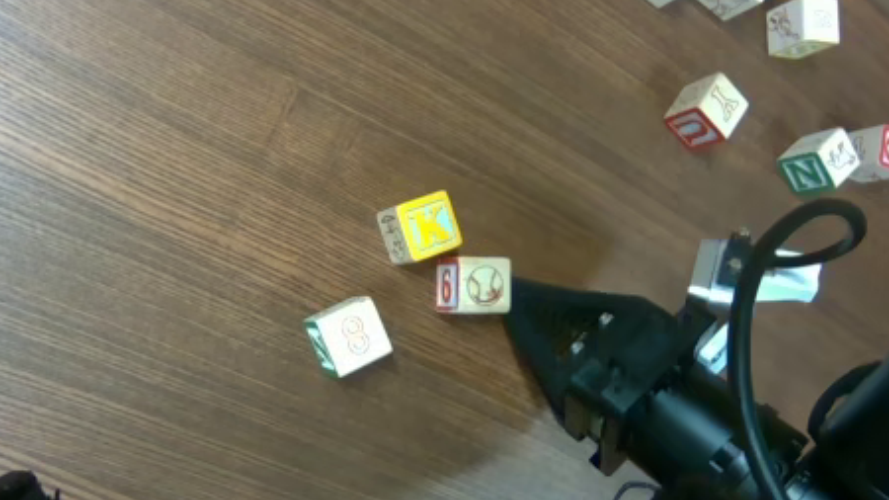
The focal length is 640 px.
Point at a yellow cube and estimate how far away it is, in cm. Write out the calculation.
Location: (421, 232)
Opposite edges: (410, 202), (429, 256)
Size in pixels = sqrt((429 - 410)**2 + (256 - 202)**2) = 57 px
Actual size ~ 2.9 cm
Depth = focal length * actual size / size in pixels = 640 * 2.9 / 57 = 32.6 cm
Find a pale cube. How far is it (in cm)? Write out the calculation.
Location: (350, 340)
Opposite edges: (316, 351), (379, 322)
Size in pixels = sqrt((379 - 316)**2 + (351 - 322)**2) = 69 px
Actual size ~ 3.3 cm
Depth = focal length * actual size / size in pixels = 640 * 3.3 / 69 = 30.6 cm
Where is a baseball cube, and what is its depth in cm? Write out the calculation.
Location: (706, 111)
Opposite edges: (684, 89), (727, 133)
Size in pixels = sqrt((727 - 684)**2 + (133 - 89)**2) = 62 px
Actual size ~ 3.8 cm
Depth = focal length * actual size / size in pixels = 640 * 3.8 / 62 = 39.2 cm
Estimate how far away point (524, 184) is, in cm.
37.4
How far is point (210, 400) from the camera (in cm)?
31.6
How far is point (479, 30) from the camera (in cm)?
36.9
